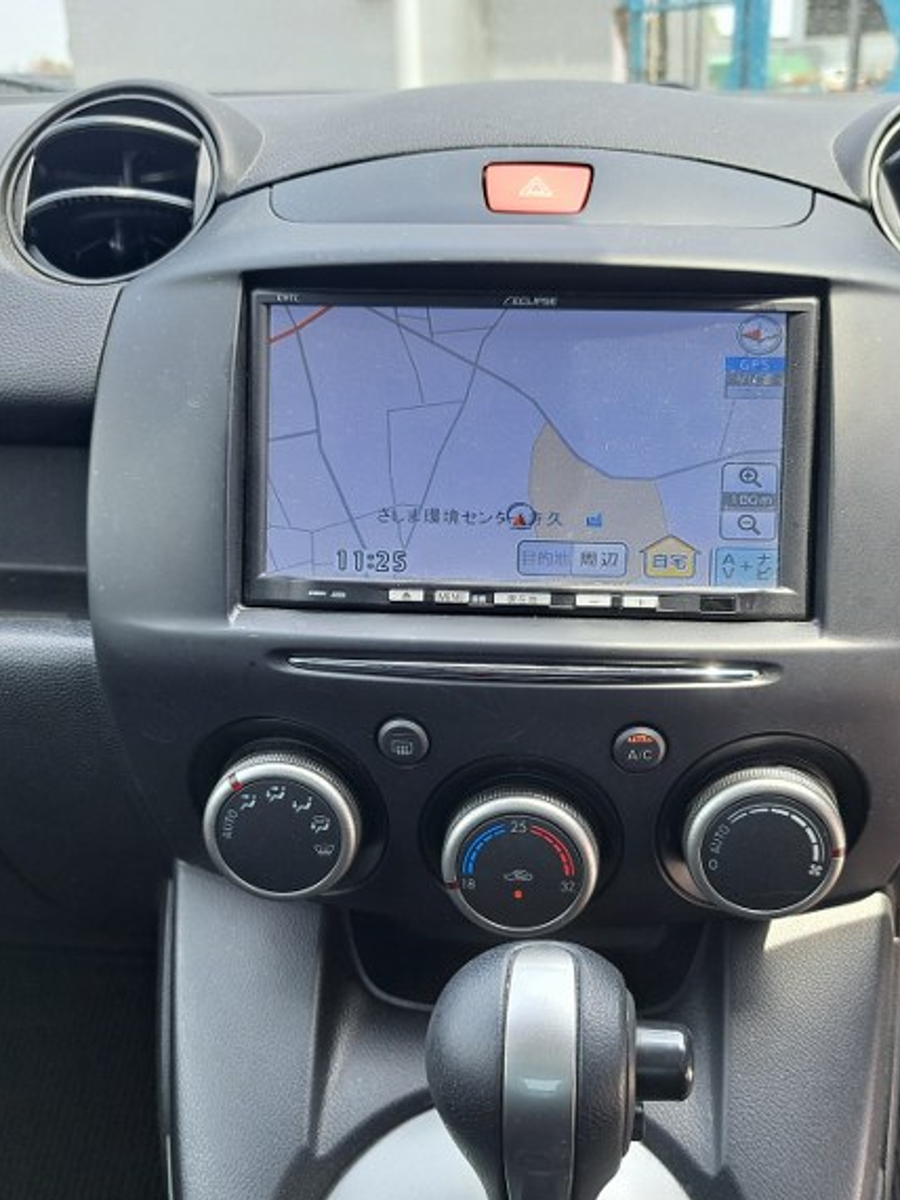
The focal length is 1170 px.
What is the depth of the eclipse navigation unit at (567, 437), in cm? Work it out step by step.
Opposite edges: (248, 447), (811, 461)
Actual span ≈ 17.3 cm
Span in the image = √((811 - 248)² + (461 - 447)²) = 563 px
Depth = focal length × actual span / span in the image = 1170 × 17.3 / 563 = 36.0 cm
